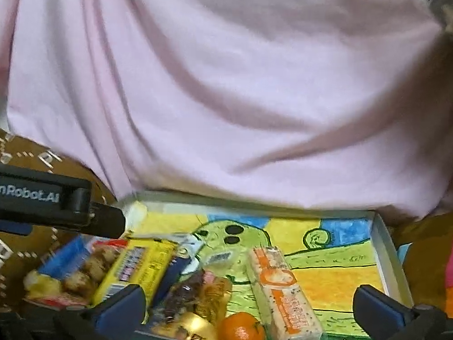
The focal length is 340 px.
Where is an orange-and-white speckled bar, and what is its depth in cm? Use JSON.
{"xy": [285, 300], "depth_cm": 27.2}
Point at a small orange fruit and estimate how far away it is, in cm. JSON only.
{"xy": [242, 330], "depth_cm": 24.4}
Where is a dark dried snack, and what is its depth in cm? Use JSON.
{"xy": [193, 295], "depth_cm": 29.0}
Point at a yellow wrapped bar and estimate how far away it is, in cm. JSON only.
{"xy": [136, 268], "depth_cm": 29.8}
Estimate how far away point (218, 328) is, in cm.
26.1
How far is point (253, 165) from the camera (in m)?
0.435
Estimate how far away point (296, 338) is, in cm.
23.8
